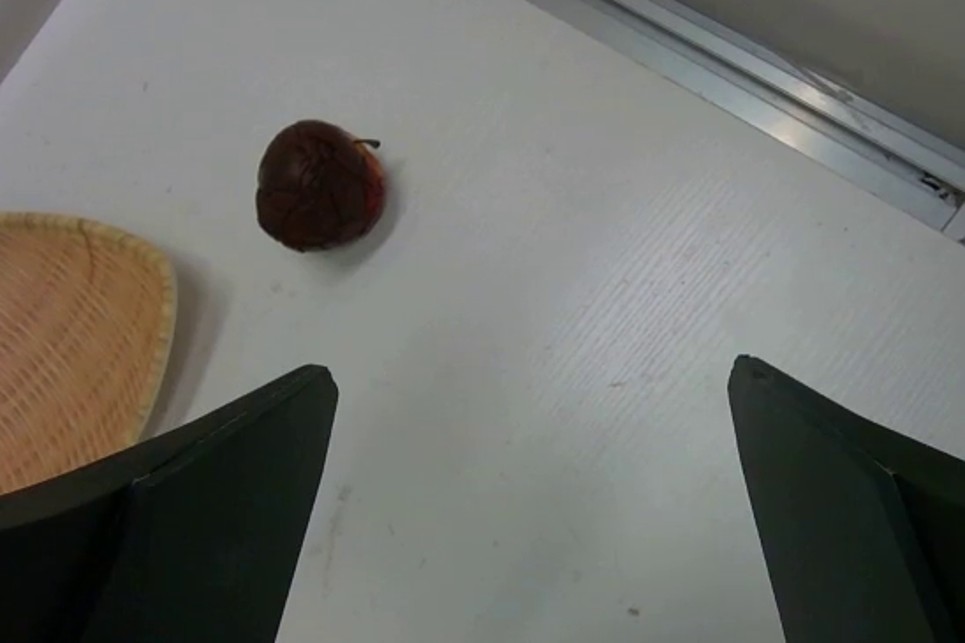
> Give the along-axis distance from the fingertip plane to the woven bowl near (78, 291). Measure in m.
0.210 m ahead.
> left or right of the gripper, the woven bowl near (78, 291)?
Confirmed: left.
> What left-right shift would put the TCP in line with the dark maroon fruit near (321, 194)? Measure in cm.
11.4 cm to the left or so.
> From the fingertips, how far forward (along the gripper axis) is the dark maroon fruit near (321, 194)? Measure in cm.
18.8 cm forward.
